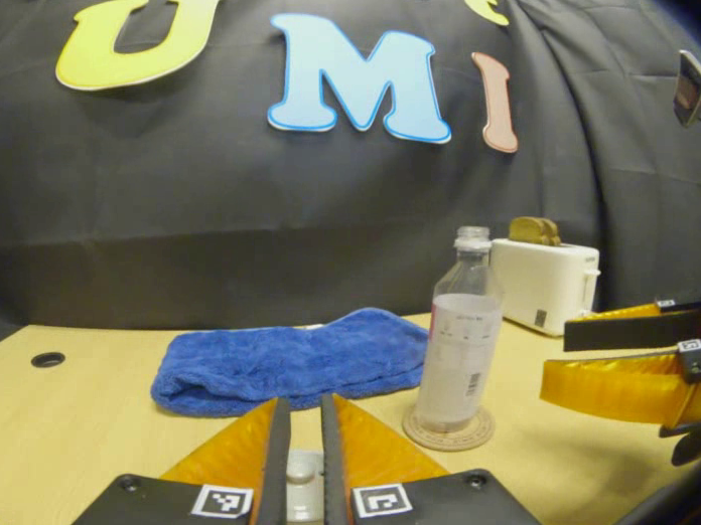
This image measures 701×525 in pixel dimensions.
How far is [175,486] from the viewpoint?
0.056 metres

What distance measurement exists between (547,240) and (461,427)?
414 millimetres

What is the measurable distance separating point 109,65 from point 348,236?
580mm

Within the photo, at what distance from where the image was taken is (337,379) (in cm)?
32.7

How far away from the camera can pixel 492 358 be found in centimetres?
24.3

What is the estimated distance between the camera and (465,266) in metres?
0.238

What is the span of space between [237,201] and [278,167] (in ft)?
0.310

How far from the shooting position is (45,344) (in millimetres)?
337

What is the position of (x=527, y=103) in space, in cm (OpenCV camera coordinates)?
(51.7, -49.7, 70.3)

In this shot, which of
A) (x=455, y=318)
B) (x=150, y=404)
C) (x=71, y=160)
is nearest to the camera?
(x=455, y=318)

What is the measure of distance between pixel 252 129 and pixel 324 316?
396 mm

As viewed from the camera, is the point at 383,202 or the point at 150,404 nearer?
the point at 150,404

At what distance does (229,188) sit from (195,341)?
27.6cm

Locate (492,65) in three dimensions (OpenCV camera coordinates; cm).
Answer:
(40.1, -58.1, 64.4)

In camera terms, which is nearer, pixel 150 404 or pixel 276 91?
pixel 150 404

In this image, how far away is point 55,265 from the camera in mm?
378

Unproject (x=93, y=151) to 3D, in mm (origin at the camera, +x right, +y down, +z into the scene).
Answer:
(-414, -213, 374)

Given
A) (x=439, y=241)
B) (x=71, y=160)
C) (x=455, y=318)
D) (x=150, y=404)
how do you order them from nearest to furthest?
(x=455, y=318)
(x=150, y=404)
(x=71, y=160)
(x=439, y=241)

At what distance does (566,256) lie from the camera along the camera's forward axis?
43.6 centimetres

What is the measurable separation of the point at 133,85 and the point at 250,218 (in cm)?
35.2

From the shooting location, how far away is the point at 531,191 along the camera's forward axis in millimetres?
734

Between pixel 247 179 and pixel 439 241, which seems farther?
pixel 439 241

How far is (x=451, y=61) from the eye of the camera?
59.6 centimetres
